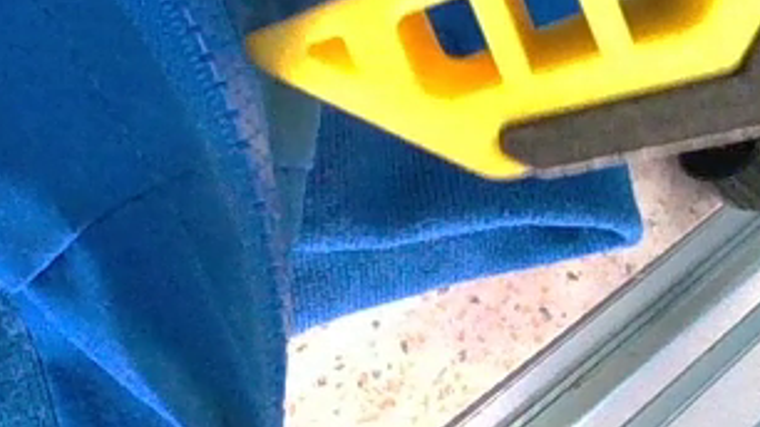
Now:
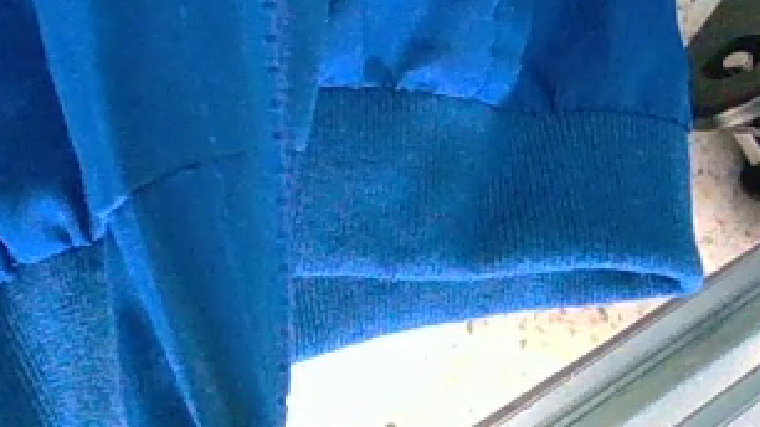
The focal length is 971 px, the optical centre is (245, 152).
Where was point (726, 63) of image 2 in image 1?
hidden
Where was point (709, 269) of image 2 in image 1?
[657, 243]
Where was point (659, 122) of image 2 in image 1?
hidden
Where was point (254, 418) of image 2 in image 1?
on the gripper
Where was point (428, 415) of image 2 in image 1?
out of view
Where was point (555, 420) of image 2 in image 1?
out of view
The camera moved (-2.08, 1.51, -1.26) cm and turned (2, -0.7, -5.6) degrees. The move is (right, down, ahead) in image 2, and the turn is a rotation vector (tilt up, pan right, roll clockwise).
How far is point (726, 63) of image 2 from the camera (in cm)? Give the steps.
Match in image 1: hidden, so can't triangulate
Depth by eye ~ 27.3 cm
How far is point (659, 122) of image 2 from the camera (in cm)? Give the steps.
Match in image 1: hidden, so can't triangulate
Depth by eye ~ 24.5 cm
